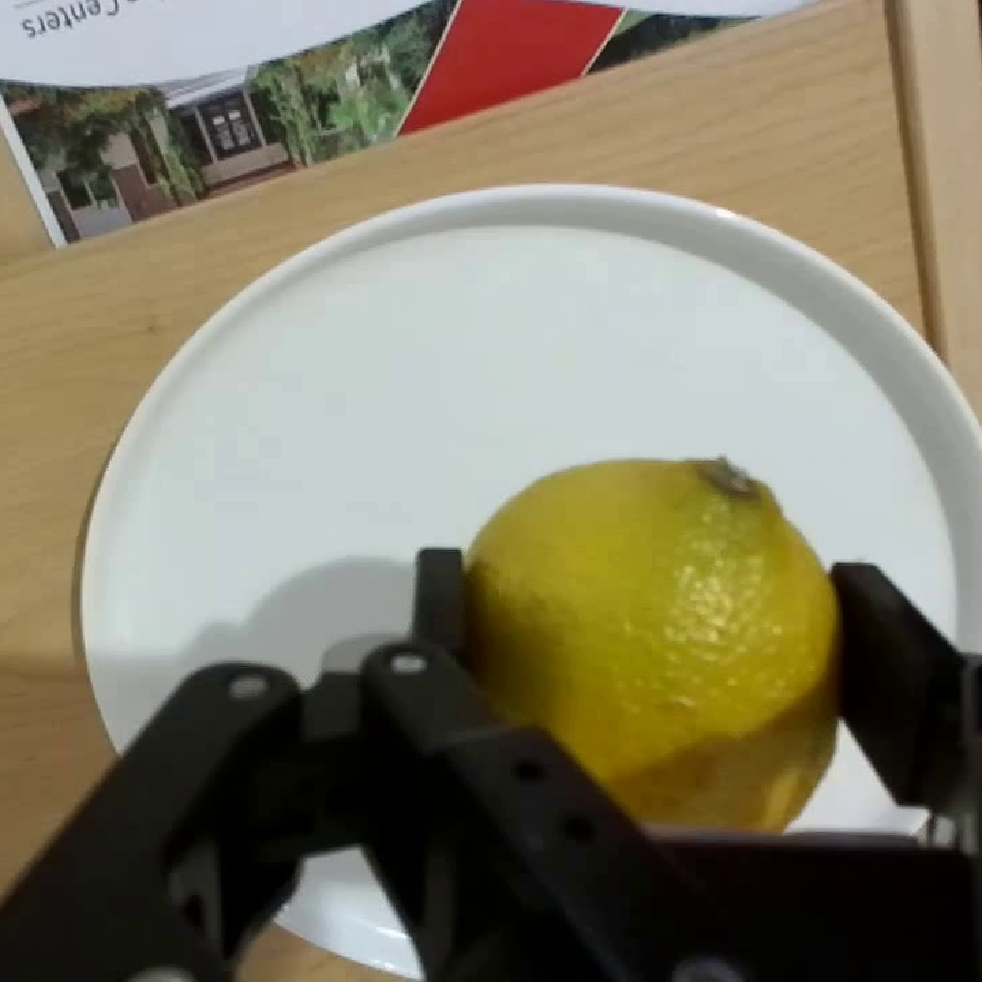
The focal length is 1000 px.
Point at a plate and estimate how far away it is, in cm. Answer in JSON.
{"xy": [516, 332], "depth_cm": 27.2}
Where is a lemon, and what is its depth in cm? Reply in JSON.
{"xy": [649, 602], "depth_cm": 13.8}
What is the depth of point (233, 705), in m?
0.110
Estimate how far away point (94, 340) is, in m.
0.286
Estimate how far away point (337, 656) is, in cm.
31.3
